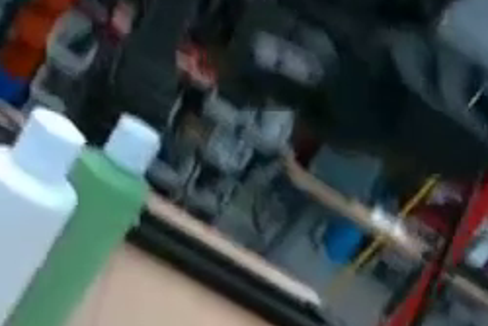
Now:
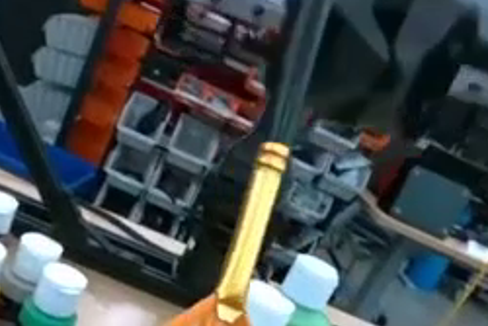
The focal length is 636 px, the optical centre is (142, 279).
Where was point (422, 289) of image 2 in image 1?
[335, 258]
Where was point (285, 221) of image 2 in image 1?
[206, 166]
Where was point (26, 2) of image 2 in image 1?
out of view
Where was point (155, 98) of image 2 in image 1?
[90, 21]
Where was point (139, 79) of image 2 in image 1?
out of view
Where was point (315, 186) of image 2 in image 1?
[237, 135]
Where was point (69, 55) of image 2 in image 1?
out of view
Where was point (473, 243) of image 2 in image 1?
[378, 211]
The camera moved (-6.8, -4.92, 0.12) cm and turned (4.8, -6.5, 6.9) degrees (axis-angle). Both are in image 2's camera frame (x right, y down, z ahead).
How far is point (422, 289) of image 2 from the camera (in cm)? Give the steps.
In image 1: (335, 258)
Lens distortion: small
Corrected for the turn = (335, 258) rotated by (-4.8, 6.5, -6.9) degrees = (416, 283)
Disparity in x = 416 - 422 = -6 px, too small to triangulate
Depth by eye ≈ 420.2 cm
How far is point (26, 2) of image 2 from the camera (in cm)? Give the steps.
In image 1: out of view, so can't triangulate
Depth by eye ≈ 333.2 cm
